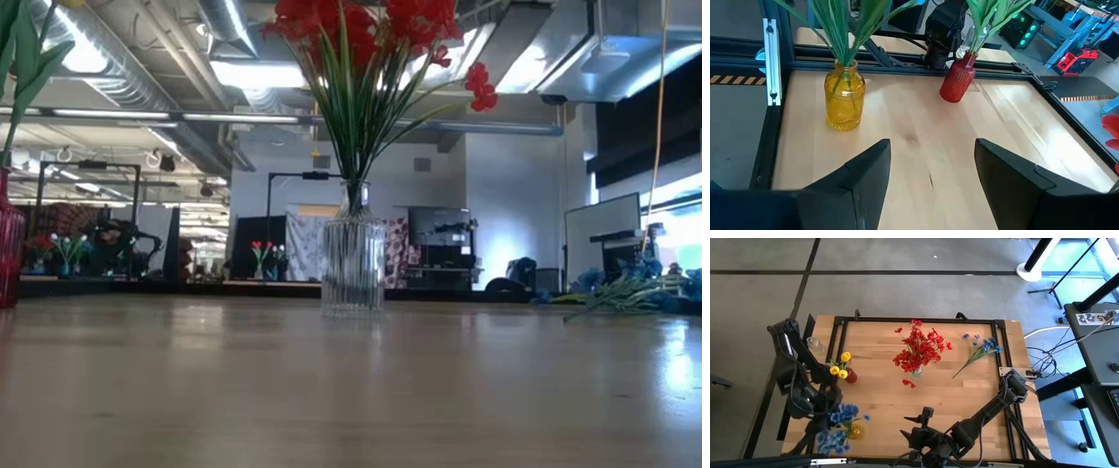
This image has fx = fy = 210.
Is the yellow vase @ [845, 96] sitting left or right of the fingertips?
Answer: left
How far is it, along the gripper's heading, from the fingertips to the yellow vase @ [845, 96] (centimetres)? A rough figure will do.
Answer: about 21 centimetres
